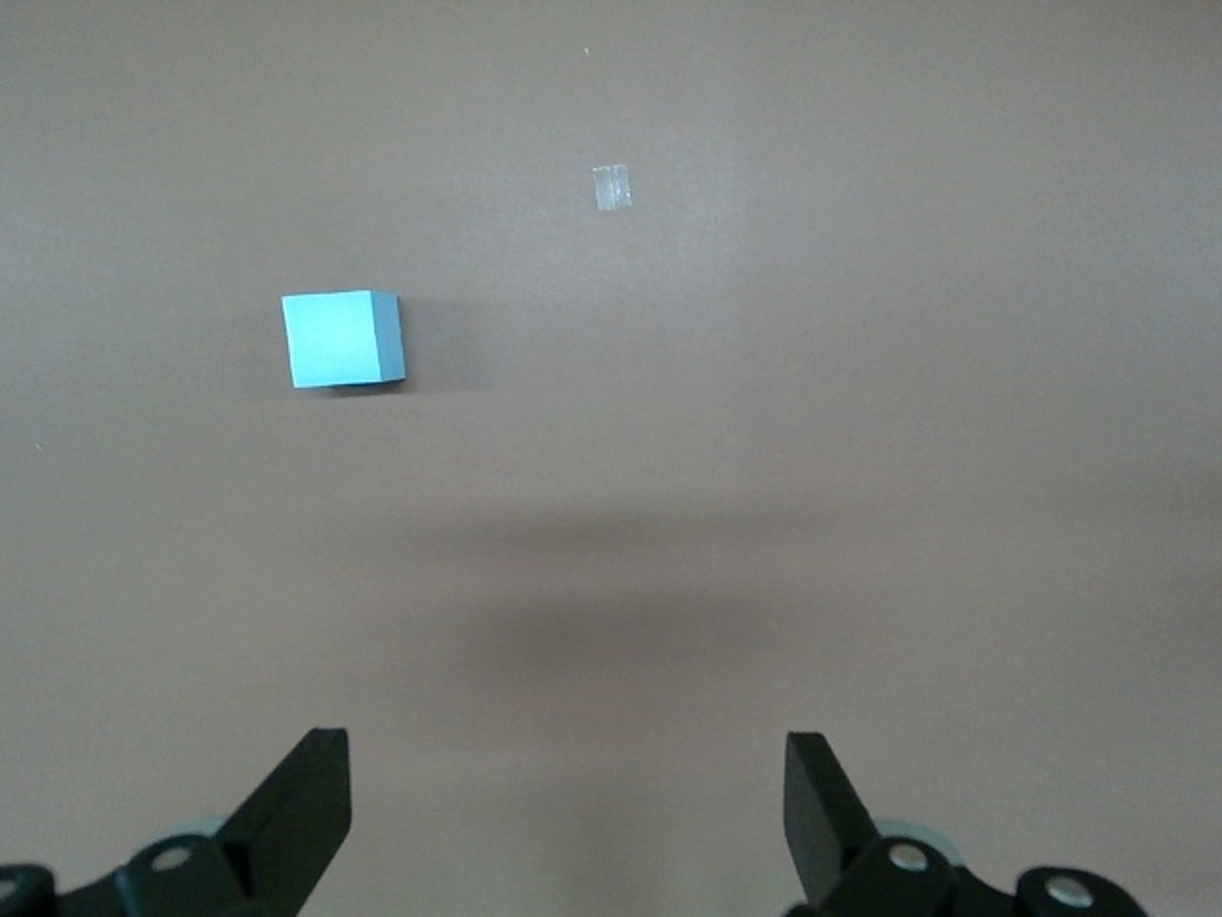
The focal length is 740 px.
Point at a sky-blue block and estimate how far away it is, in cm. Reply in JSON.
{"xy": [340, 341], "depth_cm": 49.6}
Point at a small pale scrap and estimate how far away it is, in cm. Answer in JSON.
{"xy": [611, 190], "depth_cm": 52.2}
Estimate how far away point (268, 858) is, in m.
0.116
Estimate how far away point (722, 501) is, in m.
0.564
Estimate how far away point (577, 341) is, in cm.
54.3
